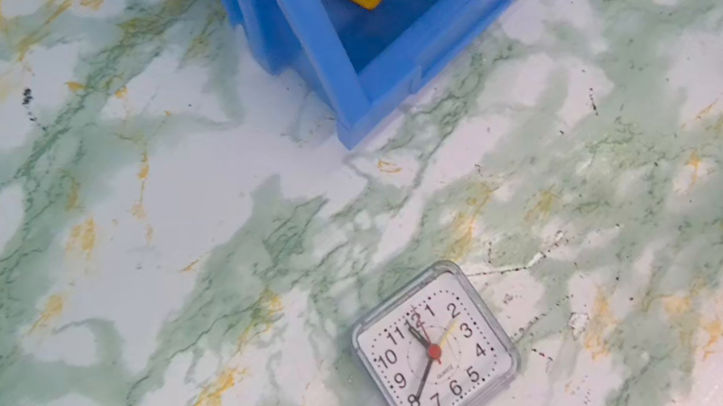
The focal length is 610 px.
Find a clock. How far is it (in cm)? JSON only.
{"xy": [439, 358], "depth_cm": 27.0}
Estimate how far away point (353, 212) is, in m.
0.303
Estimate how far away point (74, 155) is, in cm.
29.2
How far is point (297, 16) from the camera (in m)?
0.212
